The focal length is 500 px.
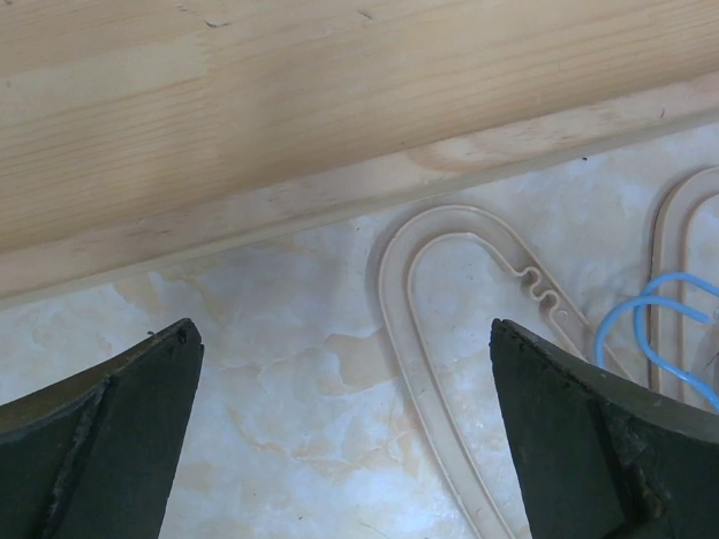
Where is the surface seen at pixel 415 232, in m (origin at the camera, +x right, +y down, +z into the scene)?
(0.027, -0.018, 0.245)

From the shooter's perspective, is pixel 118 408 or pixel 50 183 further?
pixel 50 183

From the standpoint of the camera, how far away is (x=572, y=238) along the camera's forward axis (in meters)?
0.255

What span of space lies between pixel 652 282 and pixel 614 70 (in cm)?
11.0

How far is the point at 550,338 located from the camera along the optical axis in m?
0.253

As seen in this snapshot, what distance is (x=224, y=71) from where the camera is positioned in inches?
9.03

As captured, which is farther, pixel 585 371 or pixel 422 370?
pixel 422 370

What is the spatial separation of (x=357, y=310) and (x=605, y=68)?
175mm

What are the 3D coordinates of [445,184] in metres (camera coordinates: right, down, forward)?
(0.034, -0.034, 0.202)

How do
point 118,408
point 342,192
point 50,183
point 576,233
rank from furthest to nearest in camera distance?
1. point 576,233
2. point 50,183
3. point 342,192
4. point 118,408

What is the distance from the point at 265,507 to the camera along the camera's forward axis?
23.4 cm

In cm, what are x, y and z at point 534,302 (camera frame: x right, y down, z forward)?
(8.7, 1.6, 25.2)

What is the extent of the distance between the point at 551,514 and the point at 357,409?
0.142 meters

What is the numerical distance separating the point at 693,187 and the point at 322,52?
20.4 centimetres

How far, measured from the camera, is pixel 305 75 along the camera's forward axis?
0.769ft

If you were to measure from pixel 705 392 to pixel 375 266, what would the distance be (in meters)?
0.184

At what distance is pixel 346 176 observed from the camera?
18.8 cm

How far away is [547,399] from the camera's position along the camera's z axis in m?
0.108

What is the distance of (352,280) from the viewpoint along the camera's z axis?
241 mm

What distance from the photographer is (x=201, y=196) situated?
22.7cm

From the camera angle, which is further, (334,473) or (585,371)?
(334,473)

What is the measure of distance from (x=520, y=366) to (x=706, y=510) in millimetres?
63

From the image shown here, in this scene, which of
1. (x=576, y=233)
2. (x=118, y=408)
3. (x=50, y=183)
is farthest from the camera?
(x=576, y=233)
